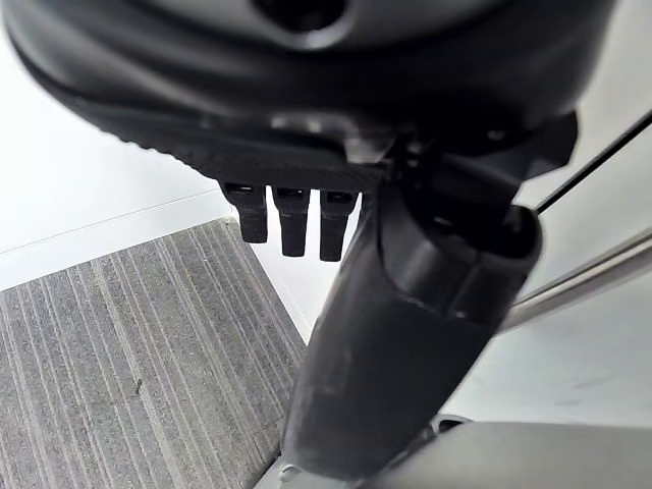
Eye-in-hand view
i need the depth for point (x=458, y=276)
4.8 centimeters.
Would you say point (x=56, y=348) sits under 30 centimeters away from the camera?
no
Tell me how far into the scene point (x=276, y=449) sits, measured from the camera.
Estimated at 52.4 centimeters.
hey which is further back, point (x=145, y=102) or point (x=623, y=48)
Point (x=623, y=48) is the farther one.
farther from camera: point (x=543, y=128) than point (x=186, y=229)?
no
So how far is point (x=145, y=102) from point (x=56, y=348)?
~68.6 centimeters
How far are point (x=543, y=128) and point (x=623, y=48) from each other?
I get 7.9 centimeters.
